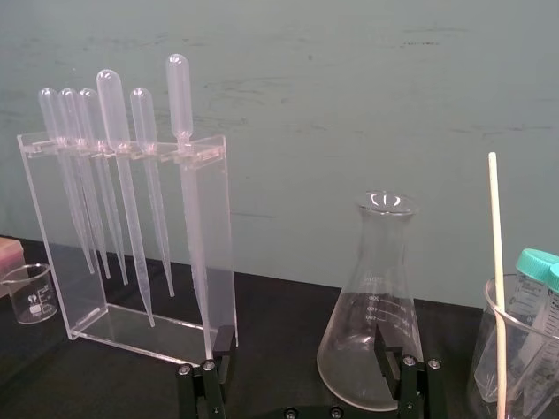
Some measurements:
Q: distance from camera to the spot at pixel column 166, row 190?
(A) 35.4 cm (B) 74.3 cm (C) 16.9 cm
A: B
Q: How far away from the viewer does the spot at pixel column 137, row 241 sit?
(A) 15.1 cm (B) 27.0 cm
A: B
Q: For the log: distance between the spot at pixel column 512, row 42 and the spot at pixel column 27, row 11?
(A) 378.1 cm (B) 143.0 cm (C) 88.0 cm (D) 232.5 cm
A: C
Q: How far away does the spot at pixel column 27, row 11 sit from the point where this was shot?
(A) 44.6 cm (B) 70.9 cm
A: B
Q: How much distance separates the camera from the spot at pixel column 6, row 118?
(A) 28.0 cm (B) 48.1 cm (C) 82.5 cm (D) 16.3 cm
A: C
